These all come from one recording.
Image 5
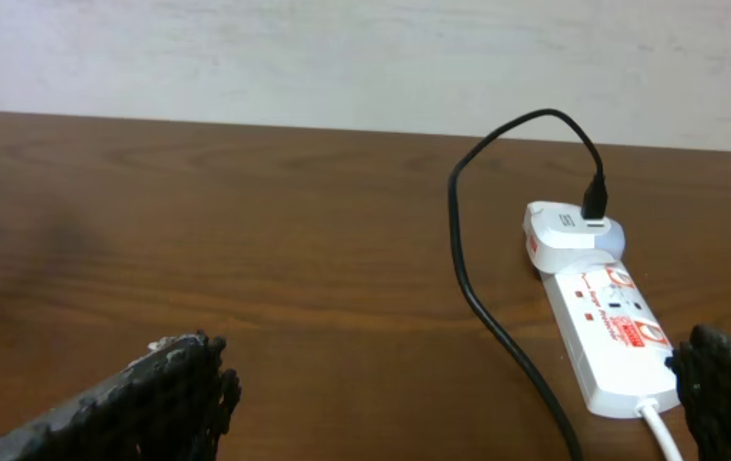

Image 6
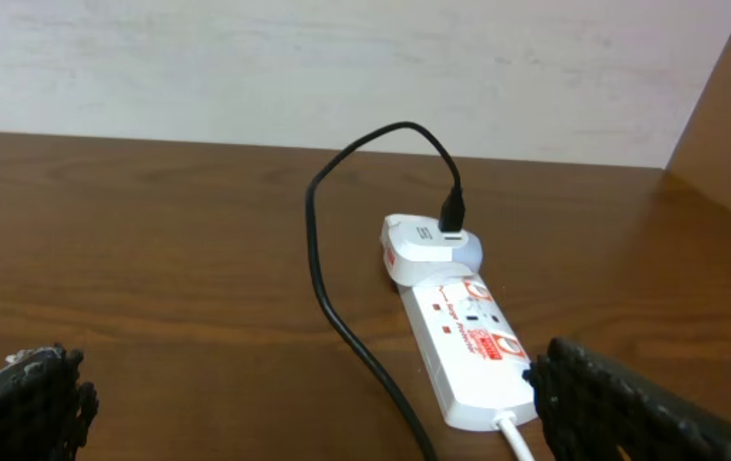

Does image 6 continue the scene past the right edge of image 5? yes
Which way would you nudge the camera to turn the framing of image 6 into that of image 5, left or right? left
